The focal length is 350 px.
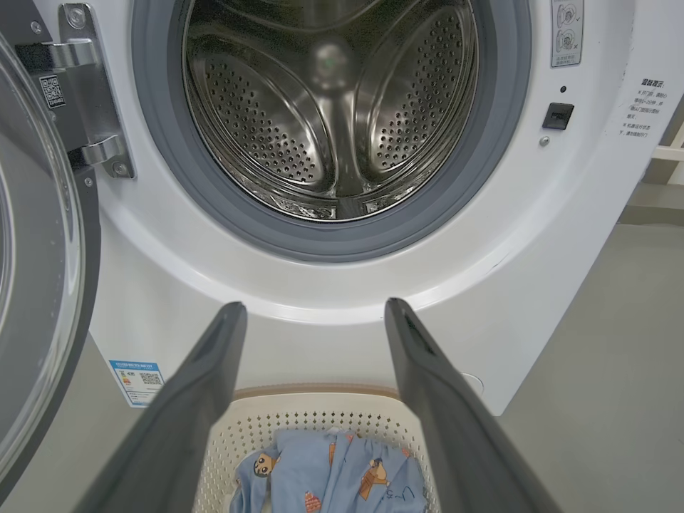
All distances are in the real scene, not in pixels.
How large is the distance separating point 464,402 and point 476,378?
471mm

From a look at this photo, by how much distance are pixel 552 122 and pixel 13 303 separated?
42.1cm

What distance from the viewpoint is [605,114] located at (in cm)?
29.3

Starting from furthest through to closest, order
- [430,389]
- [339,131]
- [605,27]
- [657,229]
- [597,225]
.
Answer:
[657,229] → [339,131] → [597,225] → [605,27] → [430,389]

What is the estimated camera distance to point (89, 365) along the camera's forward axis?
577 mm

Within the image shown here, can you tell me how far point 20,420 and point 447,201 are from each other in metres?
0.35

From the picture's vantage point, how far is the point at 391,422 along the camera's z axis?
18.03 inches

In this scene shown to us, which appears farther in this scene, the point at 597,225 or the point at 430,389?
the point at 597,225

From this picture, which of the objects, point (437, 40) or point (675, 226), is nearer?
point (437, 40)

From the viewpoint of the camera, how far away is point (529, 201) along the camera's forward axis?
350mm

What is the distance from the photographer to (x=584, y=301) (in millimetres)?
825

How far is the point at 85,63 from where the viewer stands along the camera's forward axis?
0.805 feet

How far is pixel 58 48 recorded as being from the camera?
22.6 cm

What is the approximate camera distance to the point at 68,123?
0.24m

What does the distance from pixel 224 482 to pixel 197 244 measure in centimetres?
28.4

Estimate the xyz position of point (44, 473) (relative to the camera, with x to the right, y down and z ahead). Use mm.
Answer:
(-398, 292, 440)

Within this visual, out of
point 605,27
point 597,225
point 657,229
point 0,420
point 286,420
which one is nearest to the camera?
point 0,420

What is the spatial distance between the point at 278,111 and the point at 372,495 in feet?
1.87

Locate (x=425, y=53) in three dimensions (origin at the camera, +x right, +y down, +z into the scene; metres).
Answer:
(0.131, -0.319, 0.544)

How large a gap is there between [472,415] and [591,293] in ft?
3.19

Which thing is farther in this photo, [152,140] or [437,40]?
[437,40]

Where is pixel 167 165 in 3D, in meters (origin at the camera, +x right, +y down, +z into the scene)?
(-0.161, -0.084, 0.314)

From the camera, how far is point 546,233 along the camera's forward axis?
354 mm
